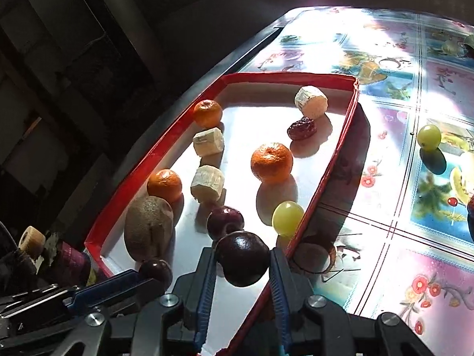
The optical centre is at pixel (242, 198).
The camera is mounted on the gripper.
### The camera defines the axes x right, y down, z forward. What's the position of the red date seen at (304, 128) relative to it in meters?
(0.060, -0.062, 0.221)

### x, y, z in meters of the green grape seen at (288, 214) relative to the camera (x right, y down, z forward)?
(0.034, 0.014, 0.169)

